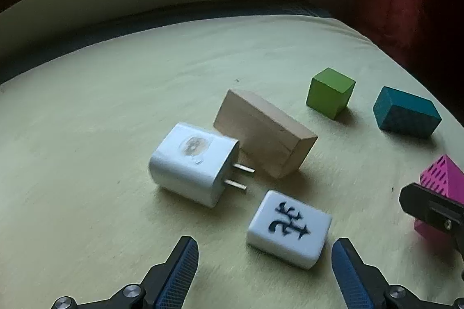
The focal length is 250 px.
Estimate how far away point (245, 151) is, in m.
0.161
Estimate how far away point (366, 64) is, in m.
0.281
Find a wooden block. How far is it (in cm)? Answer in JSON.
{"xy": [271, 136], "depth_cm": 14.9}
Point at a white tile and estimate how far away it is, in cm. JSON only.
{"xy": [287, 229], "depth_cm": 12.5}
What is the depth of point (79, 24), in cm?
30.3
